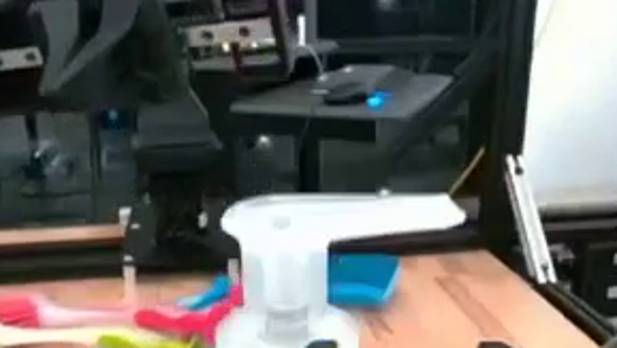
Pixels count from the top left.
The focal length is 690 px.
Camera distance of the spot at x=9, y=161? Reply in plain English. The spot at x=9, y=161 lies at roughly 328.7 centimeters from the camera.
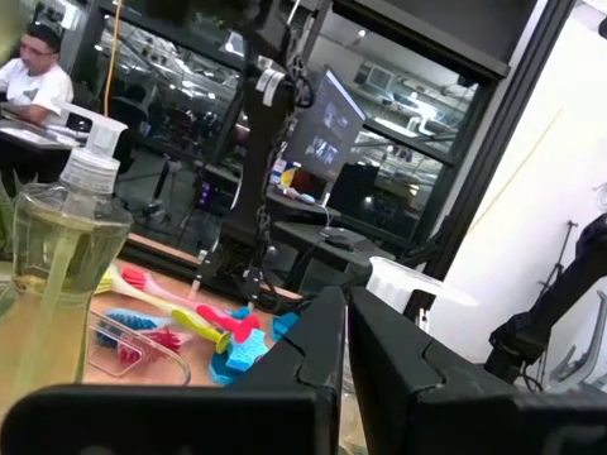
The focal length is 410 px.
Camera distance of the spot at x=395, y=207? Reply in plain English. The spot at x=395, y=207 lies at roughly 321.0 centimeters from the camera.
